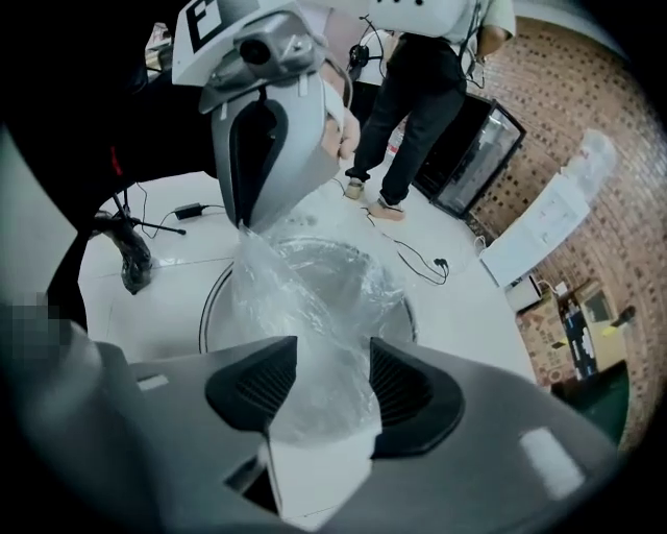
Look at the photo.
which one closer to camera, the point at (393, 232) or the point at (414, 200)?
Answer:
The point at (393, 232).
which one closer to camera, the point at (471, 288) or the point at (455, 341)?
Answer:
The point at (455, 341).
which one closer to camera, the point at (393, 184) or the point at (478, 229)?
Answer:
The point at (393, 184).
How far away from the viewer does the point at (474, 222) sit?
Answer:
About 1.218 m.
